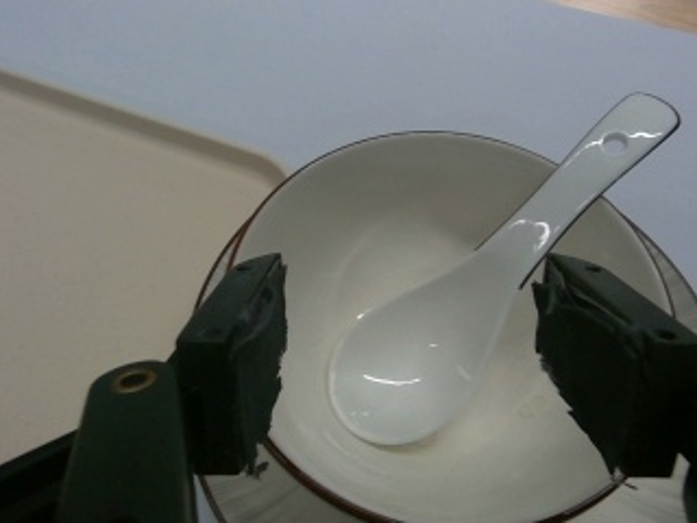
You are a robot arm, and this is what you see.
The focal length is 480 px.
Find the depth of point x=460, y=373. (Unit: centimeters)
14.9 centimeters

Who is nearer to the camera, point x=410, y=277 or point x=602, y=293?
point x=602, y=293

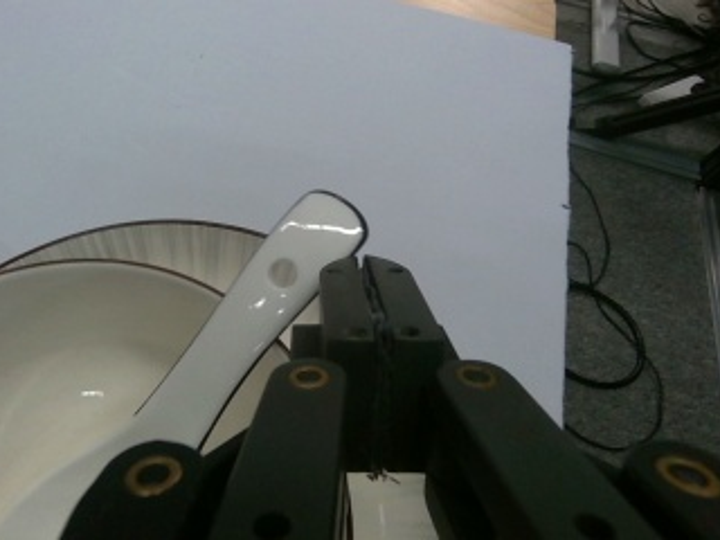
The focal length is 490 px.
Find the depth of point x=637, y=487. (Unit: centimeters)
5.7 centimeters

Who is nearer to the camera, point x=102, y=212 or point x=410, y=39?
point x=102, y=212

